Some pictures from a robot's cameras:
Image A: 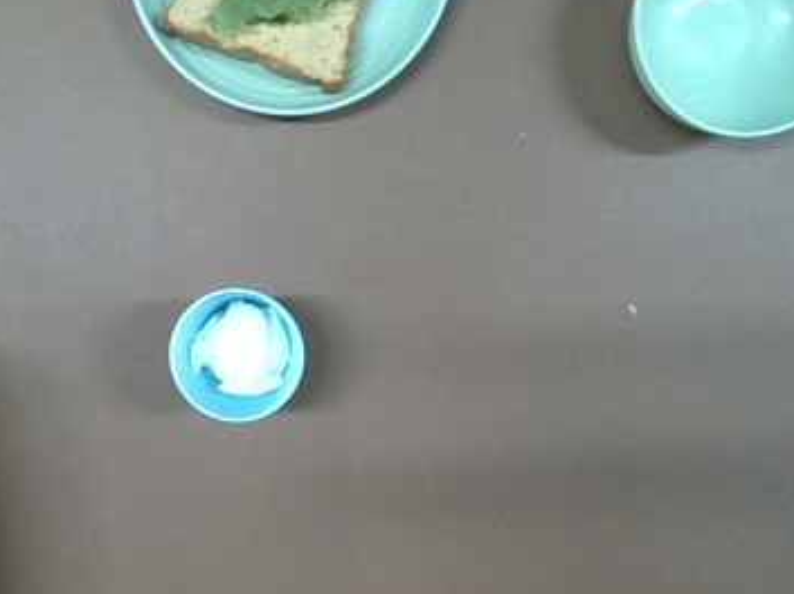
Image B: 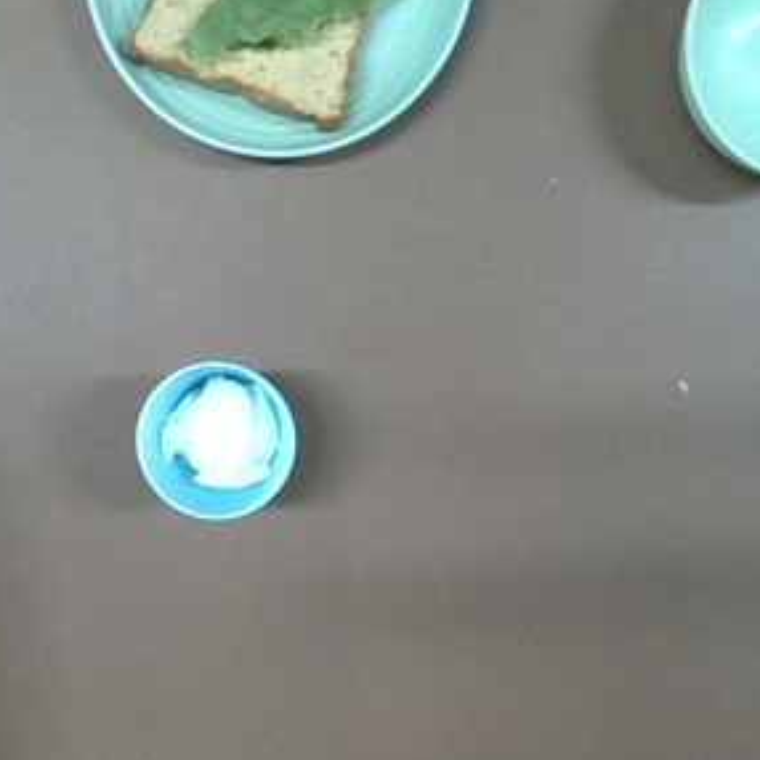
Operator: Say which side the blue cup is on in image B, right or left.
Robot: left
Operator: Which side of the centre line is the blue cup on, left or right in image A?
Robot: left
